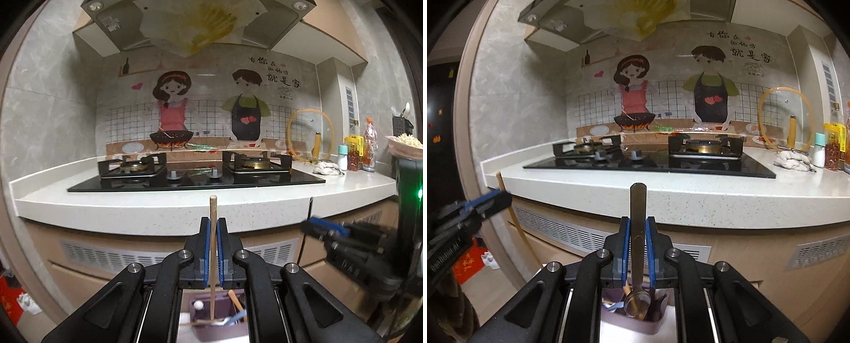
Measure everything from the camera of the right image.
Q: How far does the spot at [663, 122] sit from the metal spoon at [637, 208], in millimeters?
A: 709 mm
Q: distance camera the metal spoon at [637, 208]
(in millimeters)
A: 112 mm
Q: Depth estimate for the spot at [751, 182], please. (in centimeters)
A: 21.5 cm
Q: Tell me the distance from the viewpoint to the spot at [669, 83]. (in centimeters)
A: 67.1 cm
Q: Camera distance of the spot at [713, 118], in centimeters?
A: 65.8 cm
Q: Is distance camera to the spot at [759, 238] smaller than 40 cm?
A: yes
